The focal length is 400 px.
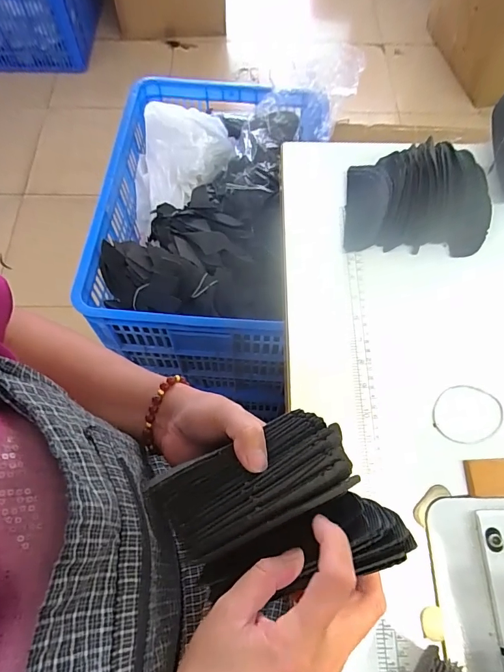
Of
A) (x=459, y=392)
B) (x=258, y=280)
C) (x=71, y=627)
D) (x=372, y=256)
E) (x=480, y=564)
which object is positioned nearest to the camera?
(x=71, y=627)

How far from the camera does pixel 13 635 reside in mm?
155

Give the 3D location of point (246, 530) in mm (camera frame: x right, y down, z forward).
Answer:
(-3, 125, 237)

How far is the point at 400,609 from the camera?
10.93 inches

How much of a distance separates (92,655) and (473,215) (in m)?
0.517

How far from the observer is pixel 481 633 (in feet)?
0.875

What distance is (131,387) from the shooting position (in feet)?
1.108

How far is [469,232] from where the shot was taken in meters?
0.461

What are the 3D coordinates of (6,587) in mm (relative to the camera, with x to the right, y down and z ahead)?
(-108, 111, 161)

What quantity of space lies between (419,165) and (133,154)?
2.178 feet

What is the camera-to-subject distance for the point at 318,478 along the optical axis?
228 millimetres

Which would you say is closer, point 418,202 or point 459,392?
point 459,392

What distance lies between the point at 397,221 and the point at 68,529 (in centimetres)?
43.5

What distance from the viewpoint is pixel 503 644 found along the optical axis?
25.7 cm

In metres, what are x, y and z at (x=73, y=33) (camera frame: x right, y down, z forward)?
(-0.733, -1.215, 1.900)

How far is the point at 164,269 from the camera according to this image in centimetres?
66.8

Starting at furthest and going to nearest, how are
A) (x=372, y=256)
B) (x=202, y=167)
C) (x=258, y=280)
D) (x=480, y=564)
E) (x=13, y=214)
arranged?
1. (x=13, y=214)
2. (x=202, y=167)
3. (x=258, y=280)
4. (x=372, y=256)
5. (x=480, y=564)

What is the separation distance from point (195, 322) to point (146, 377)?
1.007 ft

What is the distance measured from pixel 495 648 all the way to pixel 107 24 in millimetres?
2692

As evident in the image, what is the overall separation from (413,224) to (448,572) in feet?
1.151

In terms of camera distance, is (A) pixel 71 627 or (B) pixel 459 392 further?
(B) pixel 459 392

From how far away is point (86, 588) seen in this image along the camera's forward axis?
0.559ft
